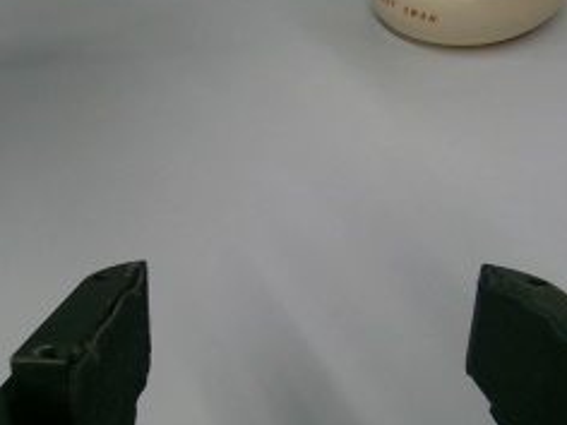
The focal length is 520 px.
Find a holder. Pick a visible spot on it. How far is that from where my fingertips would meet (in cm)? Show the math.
Where the fingertips would meet: pixel (300, 287), depth ≈ 11.2 cm
Holder: pixel (469, 6), depth ≈ 24.3 cm
Forward = object depth - fingertip depth = 24.3 - 11.2 = 13.1 cm
Right of the fingertips ≈ 9.0 cm
Down from the fingertips ≈ -12.4 cm
Total distance = √(forward² + right² + down²) = √(13.1² + 9.0² + (-12.4)²) = 20.2 cm
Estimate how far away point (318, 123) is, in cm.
25.0
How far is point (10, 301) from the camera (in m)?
0.217
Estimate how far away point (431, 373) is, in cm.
17.0
